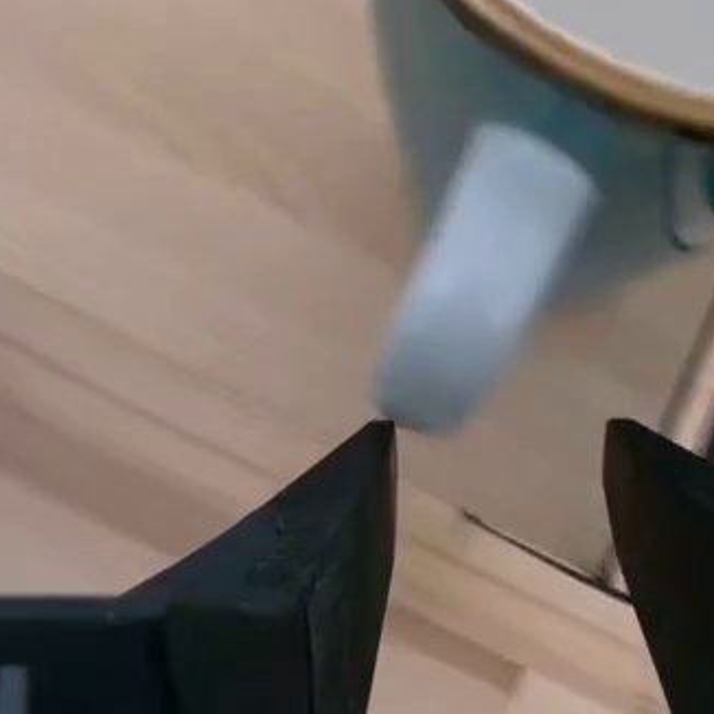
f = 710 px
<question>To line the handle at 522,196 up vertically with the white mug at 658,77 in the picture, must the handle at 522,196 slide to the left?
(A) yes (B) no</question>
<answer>(B)</answer>
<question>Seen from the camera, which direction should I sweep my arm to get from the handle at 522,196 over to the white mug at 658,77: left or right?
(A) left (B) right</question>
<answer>(B)</answer>
